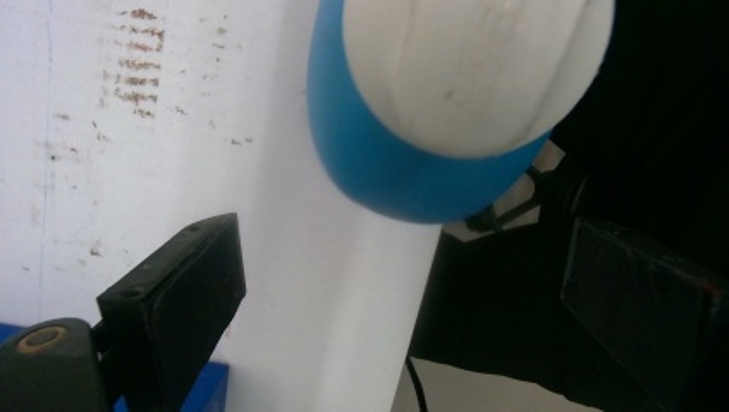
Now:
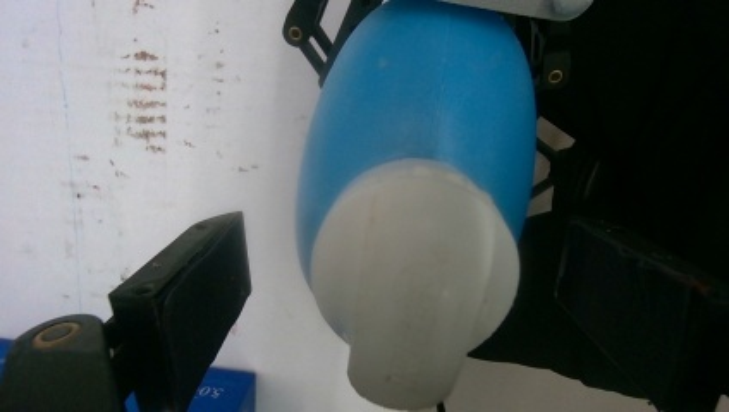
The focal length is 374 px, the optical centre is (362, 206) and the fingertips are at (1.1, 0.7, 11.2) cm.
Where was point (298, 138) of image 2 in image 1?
[297, 113]
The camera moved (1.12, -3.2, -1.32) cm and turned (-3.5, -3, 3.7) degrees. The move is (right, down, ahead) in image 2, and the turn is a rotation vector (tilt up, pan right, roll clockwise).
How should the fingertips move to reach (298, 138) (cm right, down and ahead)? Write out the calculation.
Match in image 1: (297, 113)
Lens distortion: small
With the camera's turn undone = (297, 113) rotated by (3.5, 3, -3.7) degrees = (309, 93)
Shift in y = 93 − 138 = -45 px
Pixels from centre = 93 − 206 = -113 px
Depth = (focal length × move down − pixels from centre × move ahead) ÷ shift = (374 × (-3.2) − (-113) × (-1.32)) ÷ (-45) = (-1196.8 − 149.16) ÷ (-45) = -1345.96 ÷ (-45) = 29.9 cm
Right of the camera = (x − centre x) × depth ÷ focal length = (298 − 362) × 29.9 ÷ 374 = -5.1 cm
Down from the camera = (y − centre y) × depth ÷ focal length = (138 − 206) × 29.9 ÷ 374 = -5.4 cm
From the fingertips = (right, down, depth) − fingertips = (-5.1, -5.4, 29.9) − (1.1, 0.7, 11.2) = (-6.2, -6.1, 18.7) cm
Between the fingers? no
